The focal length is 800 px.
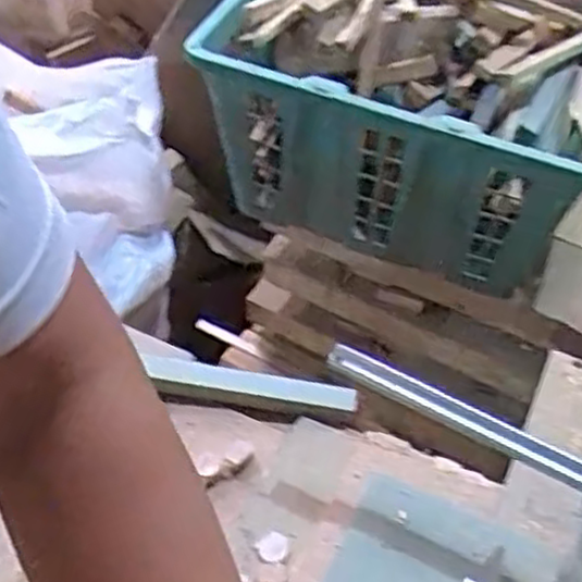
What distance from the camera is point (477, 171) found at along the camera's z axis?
71.3cm

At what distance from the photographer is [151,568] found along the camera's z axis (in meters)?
0.32

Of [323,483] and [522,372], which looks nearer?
[323,483]

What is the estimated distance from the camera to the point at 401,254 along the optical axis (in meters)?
0.87

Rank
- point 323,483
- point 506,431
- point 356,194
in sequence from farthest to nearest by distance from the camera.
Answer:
point 356,194 > point 323,483 > point 506,431

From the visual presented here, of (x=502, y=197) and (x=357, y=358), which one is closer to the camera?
(x=357, y=358)

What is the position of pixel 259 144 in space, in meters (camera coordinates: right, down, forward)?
(-0.032, -0.152, 0.834)

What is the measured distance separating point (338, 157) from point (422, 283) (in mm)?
191

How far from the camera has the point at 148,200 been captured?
116.1 cm

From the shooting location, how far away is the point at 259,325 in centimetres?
109.0

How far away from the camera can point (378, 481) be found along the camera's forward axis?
1.758 feet

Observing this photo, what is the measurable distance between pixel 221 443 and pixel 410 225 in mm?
368

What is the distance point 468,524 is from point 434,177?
0.35 m

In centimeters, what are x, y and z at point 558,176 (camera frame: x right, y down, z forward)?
(23.0, -9.8, 68.0)

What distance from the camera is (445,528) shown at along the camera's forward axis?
51.0 centimetres

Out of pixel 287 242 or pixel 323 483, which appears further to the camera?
pixel 287 242

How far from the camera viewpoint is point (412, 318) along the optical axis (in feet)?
3.06

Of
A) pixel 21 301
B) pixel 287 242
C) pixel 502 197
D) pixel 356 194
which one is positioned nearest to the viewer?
pixel 21 301

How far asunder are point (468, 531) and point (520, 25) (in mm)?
632

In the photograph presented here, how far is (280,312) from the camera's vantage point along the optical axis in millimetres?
1053

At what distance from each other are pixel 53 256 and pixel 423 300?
65.5cm

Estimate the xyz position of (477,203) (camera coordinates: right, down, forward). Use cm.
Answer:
(17.7, -8.3, 75.4)

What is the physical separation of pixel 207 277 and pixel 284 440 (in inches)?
30.37
